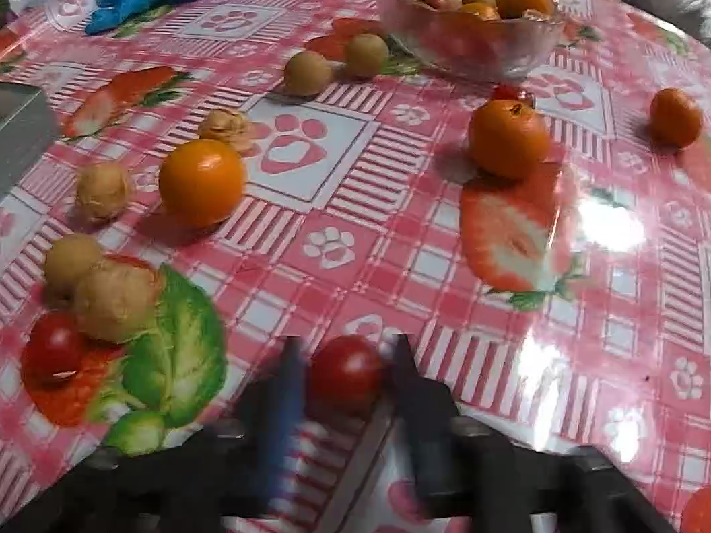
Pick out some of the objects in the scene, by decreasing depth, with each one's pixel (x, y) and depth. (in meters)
- orange tangerine: [484, 11], 0.218 m
- orange tangerine: [676, 120], 0.185 m
- orange tangerine: [507, 138], 0.161 m
- orange tangerine: [201, 182], 0.144 m

